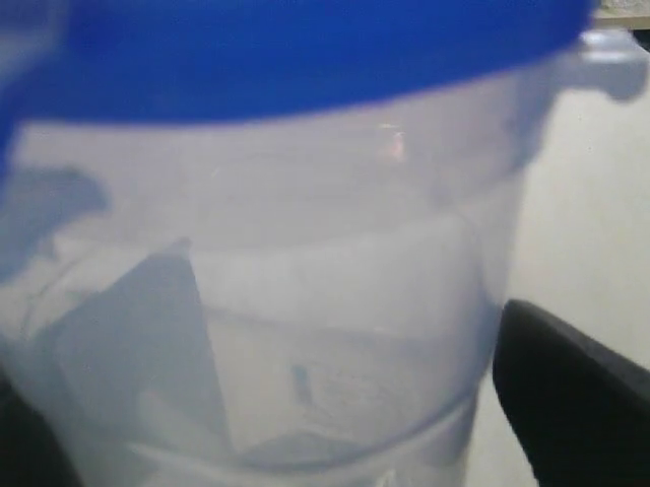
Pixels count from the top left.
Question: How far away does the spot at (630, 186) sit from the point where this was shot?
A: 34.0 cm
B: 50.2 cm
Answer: A

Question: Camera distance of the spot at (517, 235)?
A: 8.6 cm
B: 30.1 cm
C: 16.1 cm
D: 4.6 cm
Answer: B

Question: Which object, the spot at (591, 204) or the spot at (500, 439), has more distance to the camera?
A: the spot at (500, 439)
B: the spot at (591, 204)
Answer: B

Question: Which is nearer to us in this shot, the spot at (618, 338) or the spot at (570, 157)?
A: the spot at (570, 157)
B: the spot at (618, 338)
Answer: B

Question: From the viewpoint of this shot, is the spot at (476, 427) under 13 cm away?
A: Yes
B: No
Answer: B

